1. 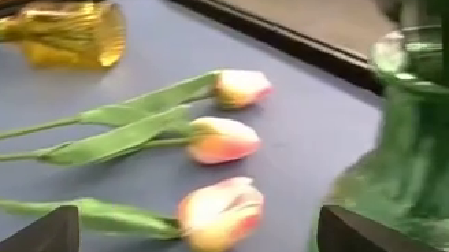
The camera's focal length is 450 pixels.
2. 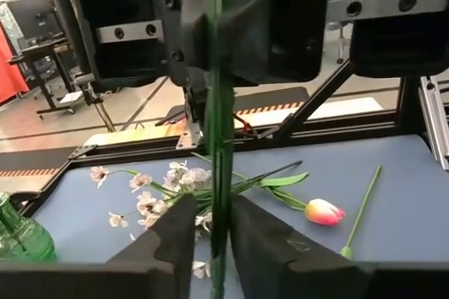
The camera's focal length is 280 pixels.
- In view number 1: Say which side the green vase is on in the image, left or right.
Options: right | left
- right
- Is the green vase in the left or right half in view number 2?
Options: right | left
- left
